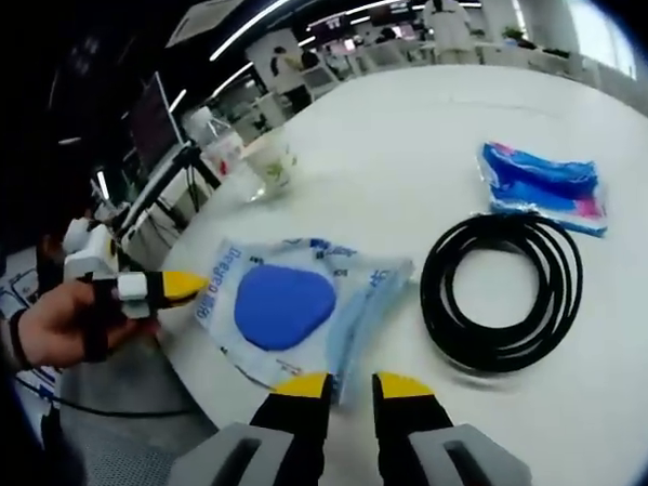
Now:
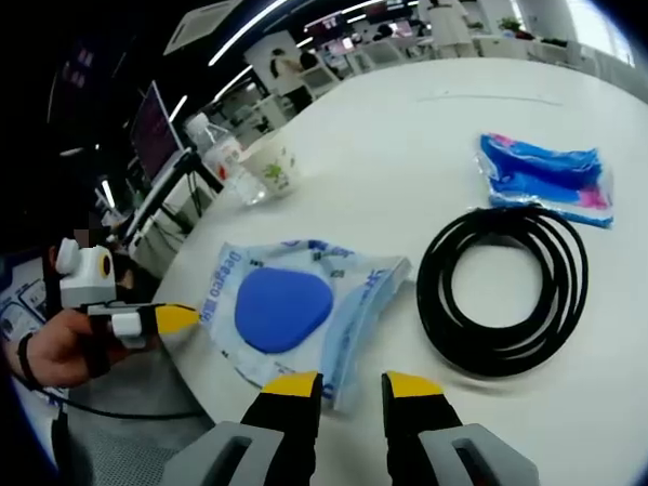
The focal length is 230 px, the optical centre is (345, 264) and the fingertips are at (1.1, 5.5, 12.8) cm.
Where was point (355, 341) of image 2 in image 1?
[359, 339]
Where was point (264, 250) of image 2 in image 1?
[265, 247]
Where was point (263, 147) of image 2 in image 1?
[266, 144]
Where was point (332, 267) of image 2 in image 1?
[335, 266]
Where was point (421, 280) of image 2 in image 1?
[424, 281]
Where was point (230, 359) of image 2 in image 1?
[229, 356]
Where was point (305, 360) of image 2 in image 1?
[309, 358]
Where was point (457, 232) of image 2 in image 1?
[459, 235]
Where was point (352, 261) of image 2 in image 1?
[355, 260]
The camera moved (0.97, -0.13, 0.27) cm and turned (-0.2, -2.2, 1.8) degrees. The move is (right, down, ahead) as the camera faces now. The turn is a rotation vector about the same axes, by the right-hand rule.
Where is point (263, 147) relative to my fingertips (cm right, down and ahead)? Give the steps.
Same point in image 1: (266, 144)
Lens distortion: too large to triangulate
Depth ~ 24.4 cm
Right of the camera ~ -10.1 cm
Down from the camera ~ -14.4 cm
From the fingertips = (right, down, depth) - fingertips = (-10.1, -14.4, 24.4) - (1.1, 5.5, 12.8) = (-11.2, -19.9, 11.6) cm
If I closed now, would that point be between the fingertips? no
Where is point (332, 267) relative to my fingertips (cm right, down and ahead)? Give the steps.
Same point in image 1: (335, 266)
Lens distortion: small
Corrected for the turn = (335, 266) rotated by (0.2, 2.2, -1.8) degrees = (344, 265)
Shift in x = 344 - 332 = 12 px
Pixels from centre = 344 - 345 = -1 px
Depth = (focal length * move right - pixels from centre * move ahead) / shift = (230 * 0.97 - (-1) * 0.27) / 12 = (223.1 - (-0.27)) / 12 = 223.37 / 12 = 18.6 cm
Right of the camera = (x - centre x) * depth / focal length = (332 - 345) * 18.6 / 230 = -1.1 cm
Down from the camera = (y - centre y) * depth / focal length = (267 - 264) * 18.6 / 230 = 0.2 cm
From the fingertips = (right, down, depth) - fingertips = (-1.1, 0.2, 18.6) - (1.1, 5.5, 12.8) = (-2.2, -5.3, 5.8) cm
If I closed now, would that point be between the fingertips? no
